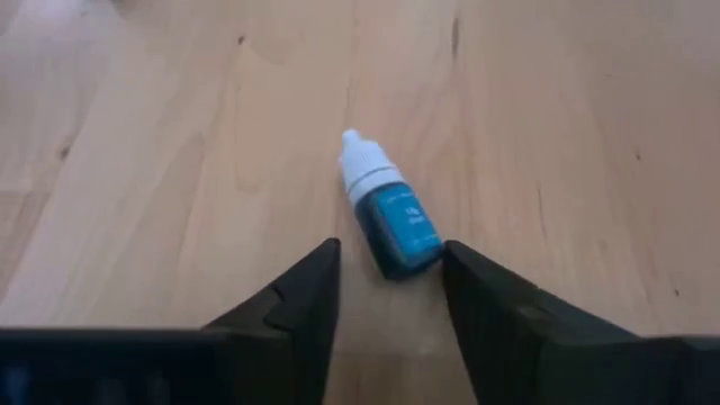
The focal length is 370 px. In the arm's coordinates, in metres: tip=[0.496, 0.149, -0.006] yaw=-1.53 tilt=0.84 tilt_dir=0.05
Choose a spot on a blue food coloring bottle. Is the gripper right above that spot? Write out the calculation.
Blue food coloring bottle: pixel (387, 219)
Spot straight below the gripper: (394, 265)
Offset right in the picture ≈ -0.004 m
Offset up in the picture ≈ 0.005 m
Picture right, in the arm's axes = (cos(yaw), sin(yaw)) = (cos(-1.53), sin(-1.53)) = (0.041, -0.999)
Picture up, in the arm's axes = (-sin(yaw), cos(yaw)) = (0.999, 0.041)
Move = offset right × picture right + offset up × picture up = -0.004 × (0.041, -0.999) + 0.005 × (0.999, 0.041) = (0.005, 0.004) m
New position = tip + move = (0.496, 0.149) + (0.005, 0.004) = (0.501, 0.153) m
Length of the move = √(0.005² + 0.004²) = 0.006 m
Lined up (within 0.02 m)? 0.006 < 0.02, so yes
